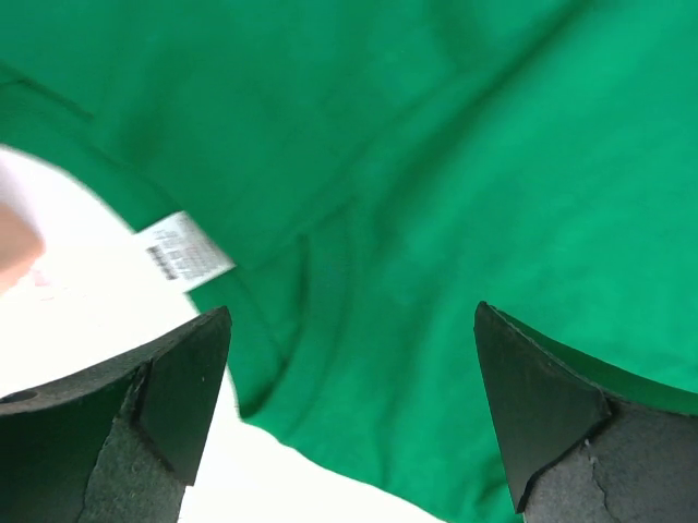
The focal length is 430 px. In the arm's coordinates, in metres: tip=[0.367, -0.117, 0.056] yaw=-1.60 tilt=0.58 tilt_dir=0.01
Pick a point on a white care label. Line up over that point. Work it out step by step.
White care label: at (190, 260)
Spot straight below the gripper: (353, 281)
Offset right in the image ≈ -0.069 m
Offset up in the image ≈ 0.009 m
Image right, in the arm's axes = (cos(yaw), sin(yaw)) = (cos(-1.60), sin(-1.60)) = (-0.029, -1.000)
Image up, in the arm's axes = (-sin(yaw), cos(yaw)) = (1.000, -0.029)
Move = offset right × image right + offset up × image up = -0.069 × (-0.029, -1.000) + 0.009 × (1.000, -0.029) = (0.011, 0.069) m
Target = tip + move = (0.367, -0.117) + (0.011, 0.069) = (0.378, -0.048) m
Distance to move = √(0.011² + 0.069²) = 0.070 m
Lined up before moving (within 0.02 m)? 0.070 ≥ 0.02, so no
